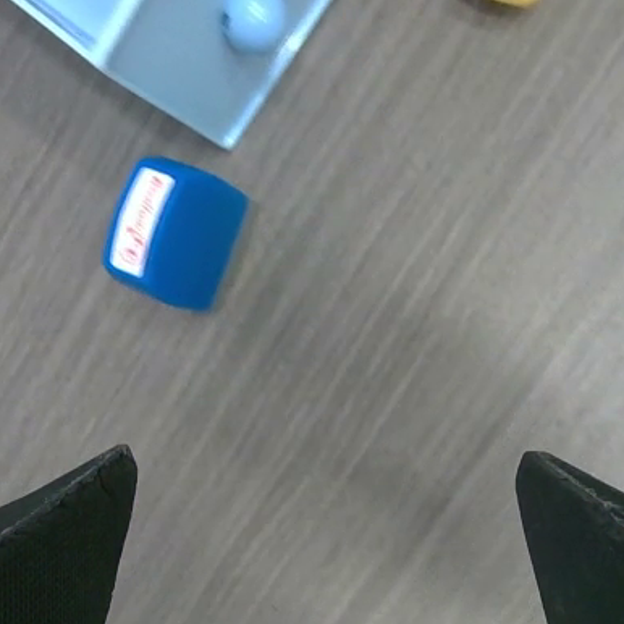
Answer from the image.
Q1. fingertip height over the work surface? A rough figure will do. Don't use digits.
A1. Three inches

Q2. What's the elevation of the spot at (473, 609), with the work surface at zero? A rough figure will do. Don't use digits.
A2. Zero inches

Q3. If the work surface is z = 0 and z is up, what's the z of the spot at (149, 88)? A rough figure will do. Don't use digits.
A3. Two inches

